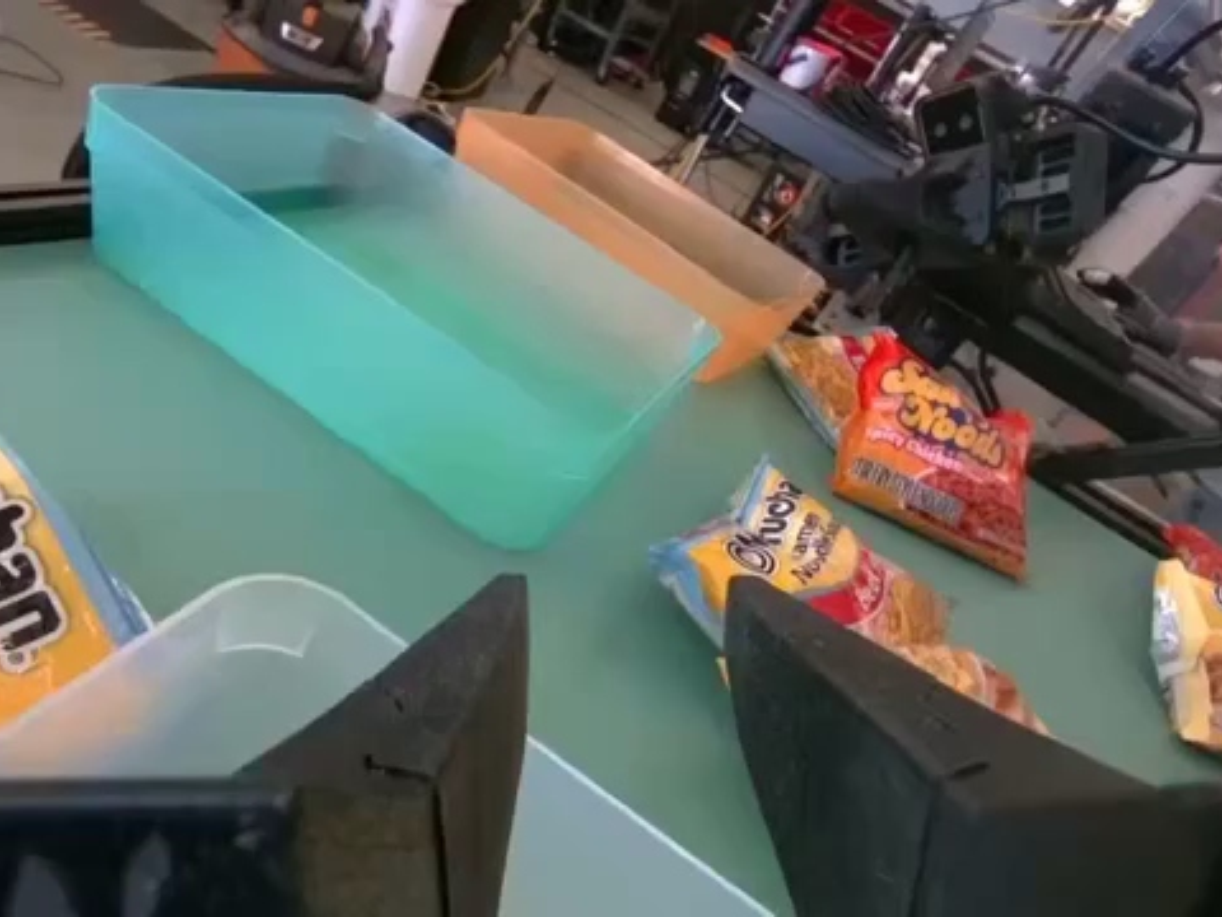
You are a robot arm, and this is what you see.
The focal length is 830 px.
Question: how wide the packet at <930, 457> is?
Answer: Around 11.6cm across.

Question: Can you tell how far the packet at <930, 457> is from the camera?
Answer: Estimated at 50.0cm.

